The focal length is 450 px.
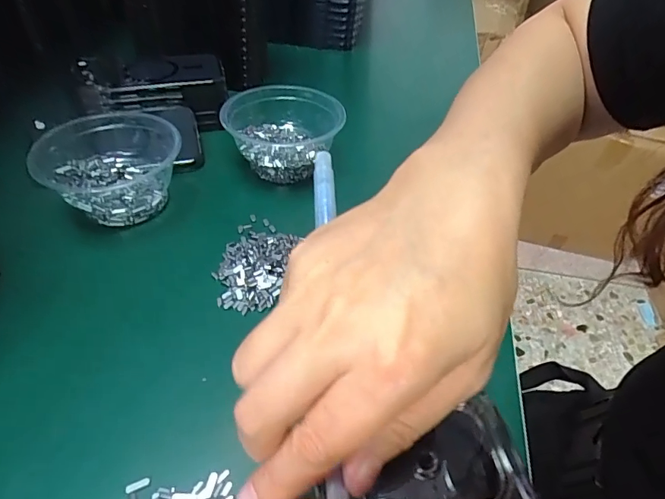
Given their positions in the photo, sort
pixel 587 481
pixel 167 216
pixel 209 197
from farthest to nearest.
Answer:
pixel 209 197
pixel 167 216
pixel 587 481

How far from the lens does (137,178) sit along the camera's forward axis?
406mm

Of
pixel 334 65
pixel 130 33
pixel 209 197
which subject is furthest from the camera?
pixel 334 65

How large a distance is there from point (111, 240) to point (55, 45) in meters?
0.40

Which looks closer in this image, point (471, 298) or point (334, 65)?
point (471, 298)

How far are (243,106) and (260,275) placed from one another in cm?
19.5

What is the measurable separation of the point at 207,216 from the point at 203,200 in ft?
0.06

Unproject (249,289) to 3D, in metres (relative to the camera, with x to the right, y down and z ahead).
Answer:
(-0.061, 0.030, 0.331)

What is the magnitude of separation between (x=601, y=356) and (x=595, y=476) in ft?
3.63

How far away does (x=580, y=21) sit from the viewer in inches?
10.75

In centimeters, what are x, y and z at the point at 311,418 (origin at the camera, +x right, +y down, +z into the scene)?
(-0.7, 5.6, 14.9)

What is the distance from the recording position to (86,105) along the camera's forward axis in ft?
1.47

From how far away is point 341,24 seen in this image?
0.65 metres

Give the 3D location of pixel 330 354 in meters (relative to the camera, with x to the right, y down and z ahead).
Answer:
(-0.001, 0.034, 0.144)

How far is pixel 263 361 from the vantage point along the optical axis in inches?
6.37

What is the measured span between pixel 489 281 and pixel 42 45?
27.38 inches

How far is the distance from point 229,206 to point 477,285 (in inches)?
12.89

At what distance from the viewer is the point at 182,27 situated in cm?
54.4

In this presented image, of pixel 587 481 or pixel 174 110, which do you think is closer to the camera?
pixel 587 481

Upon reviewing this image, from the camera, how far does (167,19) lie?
540 mm

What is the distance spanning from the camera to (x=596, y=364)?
1.22m

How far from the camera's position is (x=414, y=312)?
14.4 centimetres

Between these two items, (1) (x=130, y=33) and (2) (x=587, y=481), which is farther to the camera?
(1) (x=130, y=33)
